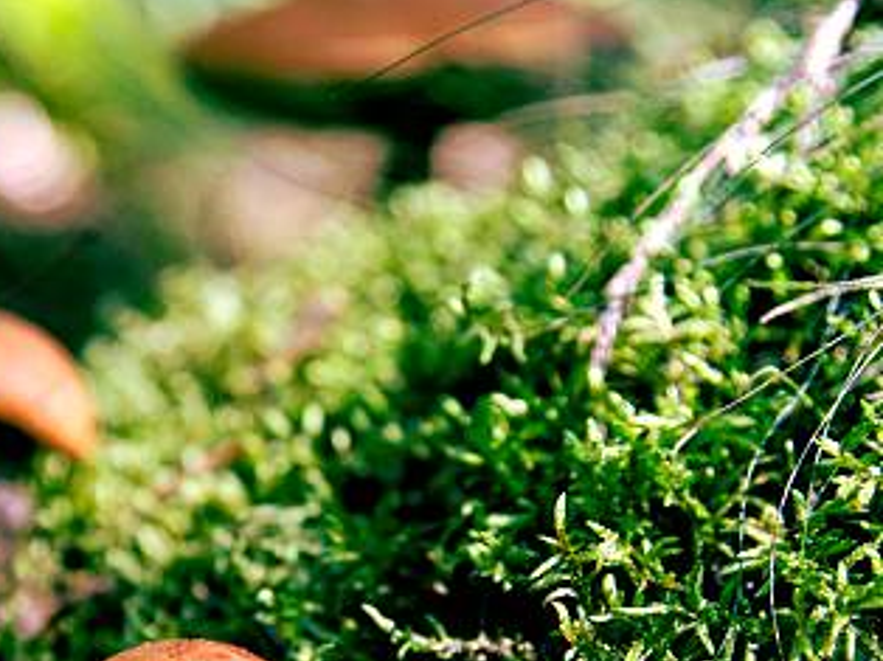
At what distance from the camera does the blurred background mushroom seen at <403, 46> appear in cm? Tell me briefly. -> Looking through the camera, the blurred background mushroom seen at <403, 46> is about 59.2 cm away.
